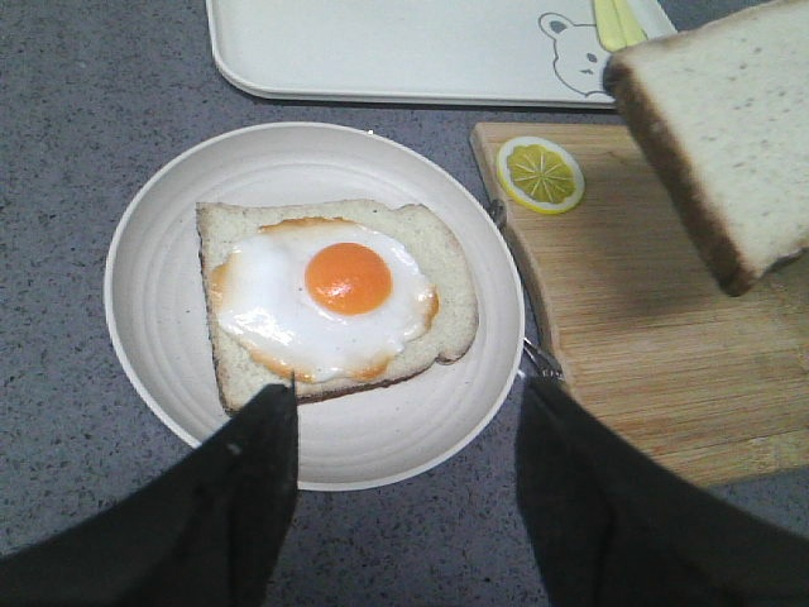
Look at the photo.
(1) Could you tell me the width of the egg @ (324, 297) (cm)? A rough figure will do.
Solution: 9 cm
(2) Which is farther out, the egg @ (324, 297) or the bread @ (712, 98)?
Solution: the egg
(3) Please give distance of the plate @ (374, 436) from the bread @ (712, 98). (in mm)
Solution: 203 mm
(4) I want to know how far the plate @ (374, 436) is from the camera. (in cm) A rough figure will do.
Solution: 29 cm
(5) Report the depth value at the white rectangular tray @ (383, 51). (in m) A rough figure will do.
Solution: 0.43 m
